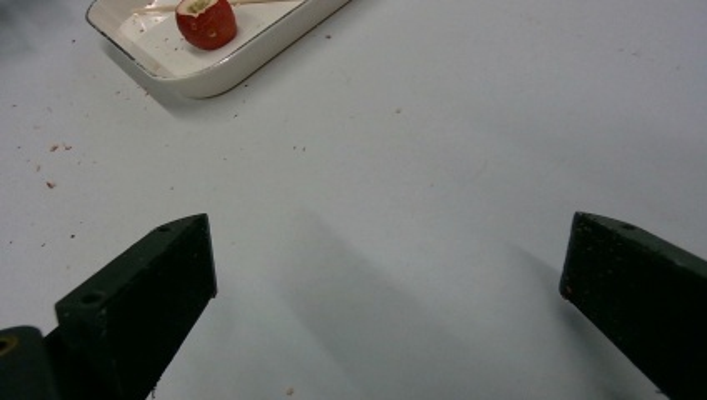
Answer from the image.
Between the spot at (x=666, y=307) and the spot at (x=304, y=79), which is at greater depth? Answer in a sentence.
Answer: The spot at (x=304, y=79) is farther.
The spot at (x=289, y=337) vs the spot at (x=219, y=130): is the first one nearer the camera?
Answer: Yes.
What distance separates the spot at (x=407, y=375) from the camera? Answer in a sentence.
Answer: It's about 9.8 cm away.
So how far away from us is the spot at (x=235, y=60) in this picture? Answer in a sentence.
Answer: I'd estimate 17.1 cm.
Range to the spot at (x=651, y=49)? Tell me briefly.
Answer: Somewhere near 14.3 cm.
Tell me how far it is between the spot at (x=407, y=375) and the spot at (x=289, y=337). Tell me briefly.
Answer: Somewhere around 3.7 cm.
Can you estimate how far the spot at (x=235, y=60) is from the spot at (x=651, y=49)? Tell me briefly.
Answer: About 17.6 cm.
